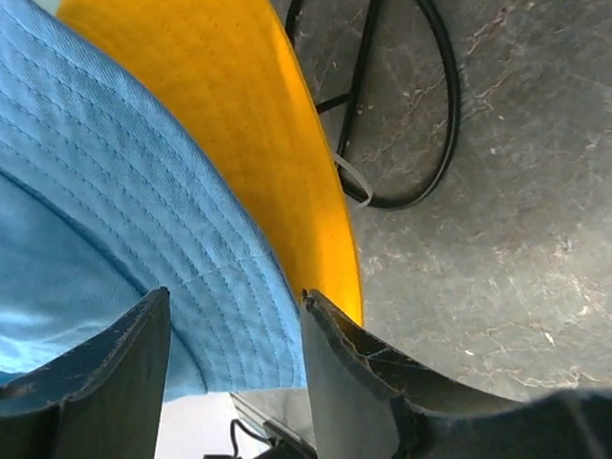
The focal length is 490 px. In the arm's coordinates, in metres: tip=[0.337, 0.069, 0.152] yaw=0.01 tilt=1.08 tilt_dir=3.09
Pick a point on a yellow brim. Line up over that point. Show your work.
Yellow brim: at (180, 16)
Going straight down, the gripper lands at: (544, 167)
Offset right in the picture ≈ -0.086 m
Offset up in the picture ≈ 0.051 m
Picture right, in the arm's axes = (cos(yaw), sin(yaw)) = (cos(0.01), sin(0.01)) = (1.000, 0.010)
Picture up, in the arm's axes = (-sin(yaw), cos(yaw)) = (-0.010, 1.000)
Move = offset right × picture right + offset up × picture up = -0.086 × (1.000, 0.010) + 0.051 × (-0.010, 1.000) = (-0.087, 0.050) m
Target = tip + move = (0.337, 0.069) + (-0.087, 0.050) = (0.250, 0.119) m
Distance to move = √((-0.087)² + 0.050²) = 0.100 m
Lined up already (within 0.02 m)? 0.100 ≥ 0.02, so no
